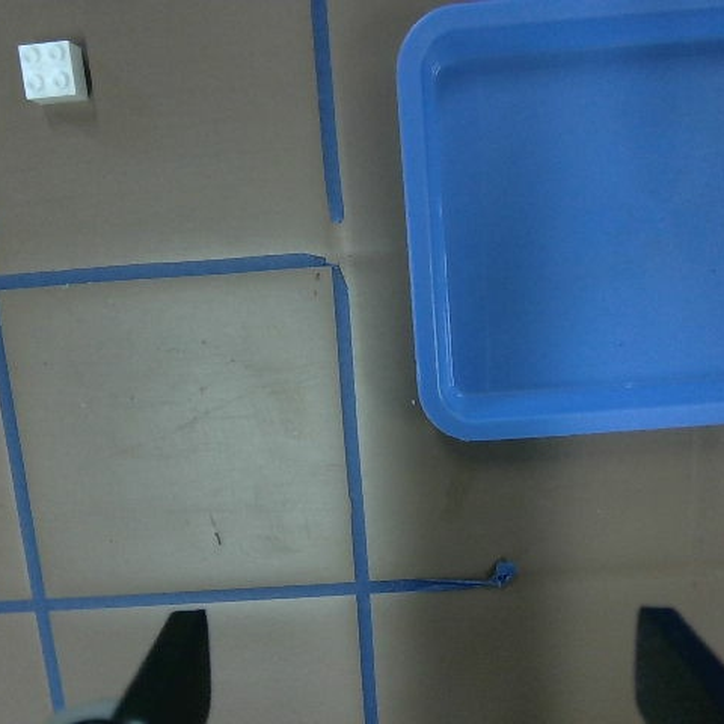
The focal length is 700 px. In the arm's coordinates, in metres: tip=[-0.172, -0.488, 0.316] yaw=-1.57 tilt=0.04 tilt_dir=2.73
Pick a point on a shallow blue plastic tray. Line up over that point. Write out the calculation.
Shallow blue plastic tray: at (628, 181)
Spot straight below the gripper: (400, 378)
Gap right in the image ≈ 0.149 m
Gap up in the image ≈ 0.127 m
Image right, in the arm's axes = (cos(yaw), sin(yaw)) = (cos(-1.57), sin(-1.57)) = (0.001, -1.000)
Image up, in the arm's axes = (-sin(yaw), cos(yaw)) = (1.000, 0.001)
Move = gap right * image right + gap up * image up = 0.149 * (0.001, -1.000) + 0.127 * (1.000, 0.001) = (0.127, -0.149) m
New position = tip + move = (-0.172, -0.488) + (0.127, -0.149) = (-0.045, -0.637) m
Distance to move = sqrt(0.127^2 + (-0.149)^2) = 0.196 m
Lined up before moving (within 0.02 m)? 0.196 >= 0.02, so no
